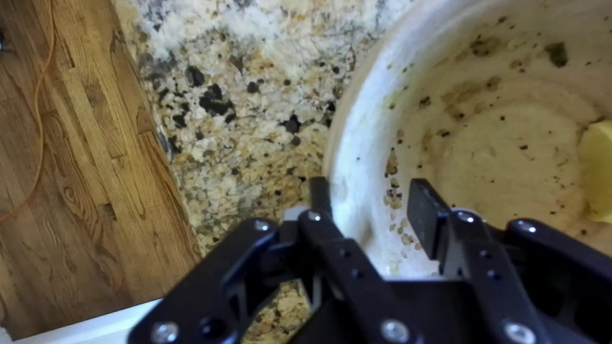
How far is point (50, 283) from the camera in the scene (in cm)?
128.4

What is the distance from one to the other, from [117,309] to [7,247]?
459mm

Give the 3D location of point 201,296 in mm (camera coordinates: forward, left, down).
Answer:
(86, 26, 30)

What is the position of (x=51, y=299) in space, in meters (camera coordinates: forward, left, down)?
(1.296, 0.948, 0.471)

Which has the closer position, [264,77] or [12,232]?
[264,77]

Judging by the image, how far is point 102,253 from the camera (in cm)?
124.9

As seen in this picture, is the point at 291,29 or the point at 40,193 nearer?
the point at 291,29

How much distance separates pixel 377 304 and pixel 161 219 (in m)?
1.263

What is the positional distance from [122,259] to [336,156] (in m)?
1.320

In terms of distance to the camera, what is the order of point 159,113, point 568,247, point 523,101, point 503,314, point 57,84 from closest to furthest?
1. point 503,314
2. point 568,247
3. point 523,101
4. point 159,113
5. point 57,84

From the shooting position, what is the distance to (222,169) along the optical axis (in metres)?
0.225

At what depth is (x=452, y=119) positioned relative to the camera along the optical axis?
0.197 metres

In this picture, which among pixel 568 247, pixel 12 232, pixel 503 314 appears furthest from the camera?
pixel 12 232

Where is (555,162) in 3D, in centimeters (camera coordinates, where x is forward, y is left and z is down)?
(19.6, -13.8, -0.6)

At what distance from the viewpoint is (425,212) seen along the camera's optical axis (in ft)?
0.502

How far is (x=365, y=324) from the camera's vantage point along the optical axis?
0.231 ft

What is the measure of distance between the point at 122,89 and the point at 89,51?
155 millimetres

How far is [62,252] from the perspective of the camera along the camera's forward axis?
1.260 meters

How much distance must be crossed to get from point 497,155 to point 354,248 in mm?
144

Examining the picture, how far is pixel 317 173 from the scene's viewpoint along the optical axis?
22.1 cm

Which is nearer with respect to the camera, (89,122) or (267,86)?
(267,86)

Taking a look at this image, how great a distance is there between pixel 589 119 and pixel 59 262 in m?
1.548

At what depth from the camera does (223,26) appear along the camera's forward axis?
0.211 metres
